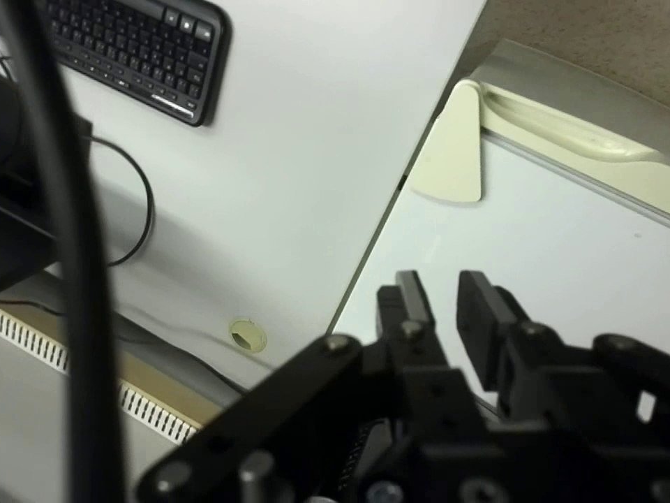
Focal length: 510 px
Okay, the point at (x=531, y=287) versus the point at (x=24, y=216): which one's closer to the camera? The point at (x=531, y=287).
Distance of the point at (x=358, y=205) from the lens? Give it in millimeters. 707 mm.
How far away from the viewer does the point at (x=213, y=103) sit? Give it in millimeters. 718 mm.
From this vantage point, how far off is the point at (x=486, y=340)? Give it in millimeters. 136 mm.
